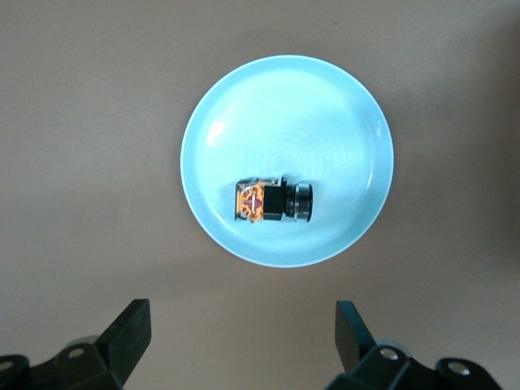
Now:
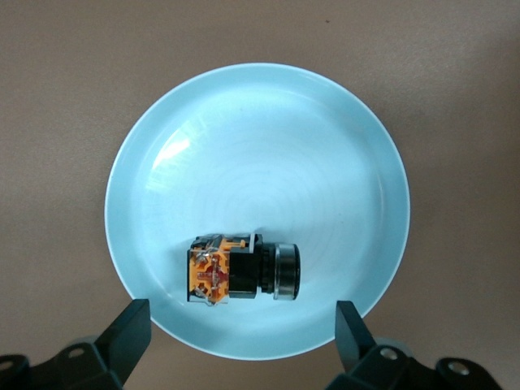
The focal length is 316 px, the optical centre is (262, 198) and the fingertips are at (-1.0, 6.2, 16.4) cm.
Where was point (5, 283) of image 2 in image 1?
[110, 210]
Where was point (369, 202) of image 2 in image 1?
[365, 156]
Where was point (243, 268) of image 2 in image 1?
[273, 197]
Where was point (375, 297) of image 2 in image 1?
[368, 224]
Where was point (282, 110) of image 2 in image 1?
[303, 89]
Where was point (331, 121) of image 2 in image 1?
[338, 96]
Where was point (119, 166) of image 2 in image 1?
[190, 128]
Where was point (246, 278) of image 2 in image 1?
[275, 204]
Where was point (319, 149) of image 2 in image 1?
[329, 117]
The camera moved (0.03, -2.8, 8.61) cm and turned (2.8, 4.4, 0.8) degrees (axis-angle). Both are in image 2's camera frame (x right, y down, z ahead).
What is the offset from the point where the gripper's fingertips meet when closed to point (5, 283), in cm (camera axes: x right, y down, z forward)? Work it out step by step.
In image 1: (110, 210)
Lens distortion: small
Corrected for the turn = (110, 210) rotated by (-2.8, -4.4, -0.8) degrees = (79, 229)
Disparity in x = 79 - 5 = 74 px
Pixels from centre = 79 - 262 = -183 px
Depth = (focal length * move right - pixels from centre * move ahead) / disparity = (316 * 0.03 - (-183) * 8.61) / 74 = (9.48 - (-1575.63)) / 74 = 1585.11 / 74 = 21.4 cm
Right of the camera: about -17.6 cm
Down from the camera: about 5.9 cm
From the fingertips = (right, down, depth) - fingertips = (-17.6, 5.9, 21.4) - (-1.0, 6.2, 16.4) = (-16.6, -0.3, 5.0) cm
Between the fingers? no
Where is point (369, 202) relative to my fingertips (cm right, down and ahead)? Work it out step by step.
In image 1: (365, 156)
Lens distortion: small
Corrected for the turn = (365, 156) rotated by (-2.8, -4.4, -0.8) degrees = (338, 171)
Disparity in x = 338 - 369 = -31 px
Pixels from centre = 338 - 262 = 76 px
Depth = (focal length * move right - pixels from centre * move ahead) / disparity = (316 * 0.03 - 76 * 8.61) / (-31) = (9.48 - 654.36) / (-31) = -644.88 / (-31) = 20.8 cm
Right of the camera = (x - centre x) * depth / focal length = (369 - 262) * 20.8 / 316 = 7.0 cm
Down from the camera = (y - centre y) * depth / focal length = (202 - 198) * 20.8 / 316 = 0.3 cm
From the fingertips = (right, down, depth) - fingertips = (7.0, 0.3, 20.8) - (-1.0, 6.2, 16.4) = (8.0, -5.9, 4.4) cm
Between the fingers? no
